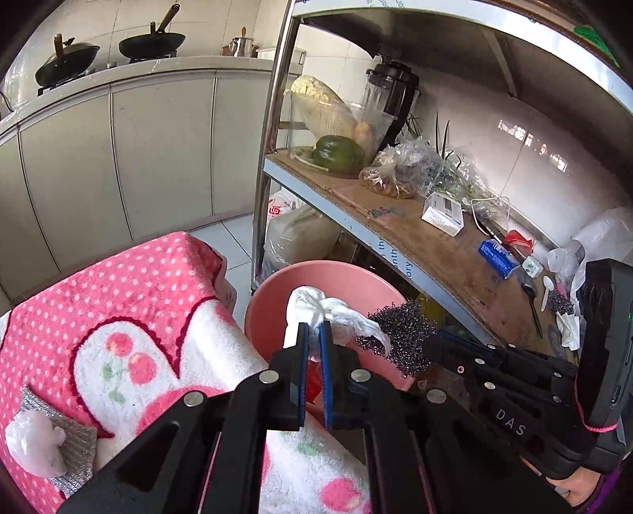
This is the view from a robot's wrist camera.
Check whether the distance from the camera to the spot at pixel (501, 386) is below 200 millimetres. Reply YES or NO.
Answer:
YES
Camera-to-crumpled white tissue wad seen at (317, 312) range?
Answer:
124 millimetres
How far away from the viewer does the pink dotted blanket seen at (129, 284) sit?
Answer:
217 millimetres
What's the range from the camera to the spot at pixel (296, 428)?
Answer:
67 millimetres
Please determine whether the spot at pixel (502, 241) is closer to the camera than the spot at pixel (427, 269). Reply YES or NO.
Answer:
NO
